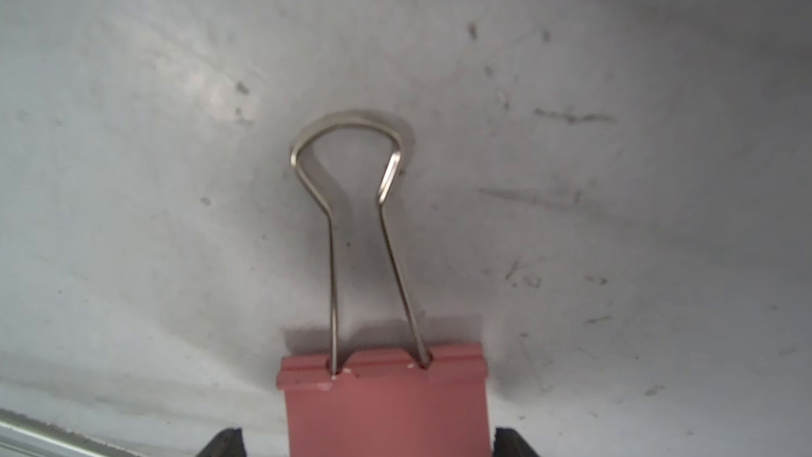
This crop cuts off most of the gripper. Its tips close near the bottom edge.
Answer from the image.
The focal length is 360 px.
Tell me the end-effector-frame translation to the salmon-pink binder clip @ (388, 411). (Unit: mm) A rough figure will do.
Right by 4 mm, then up by 12 mm, then forward by 2 mm
